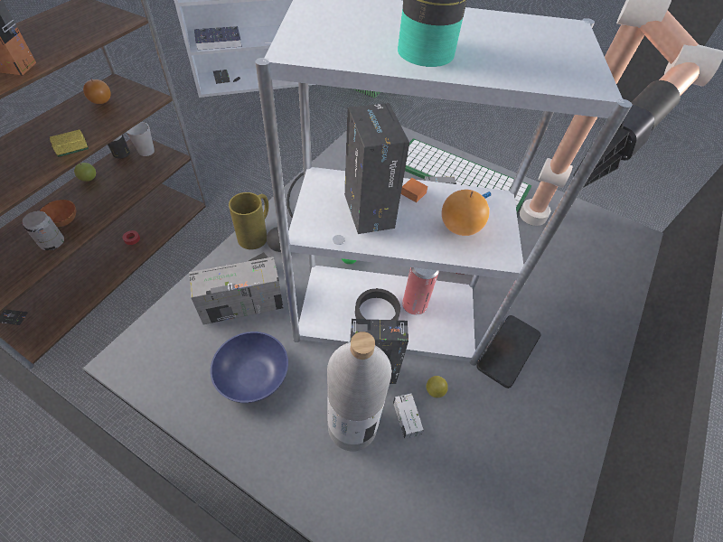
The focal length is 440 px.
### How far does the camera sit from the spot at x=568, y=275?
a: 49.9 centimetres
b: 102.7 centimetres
b: 102.7 centimetres

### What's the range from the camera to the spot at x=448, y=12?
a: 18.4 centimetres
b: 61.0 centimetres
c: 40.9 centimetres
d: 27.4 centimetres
c: 40.9 centimetres

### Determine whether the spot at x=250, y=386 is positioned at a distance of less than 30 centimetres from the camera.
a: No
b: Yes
a: No

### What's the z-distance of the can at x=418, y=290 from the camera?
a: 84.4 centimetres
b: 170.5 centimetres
a: 84.4 centimetres

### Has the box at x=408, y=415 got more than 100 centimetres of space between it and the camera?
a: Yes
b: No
b: No

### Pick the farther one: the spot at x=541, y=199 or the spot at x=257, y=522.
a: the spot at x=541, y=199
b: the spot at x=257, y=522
b: the spot at x=257, y=522

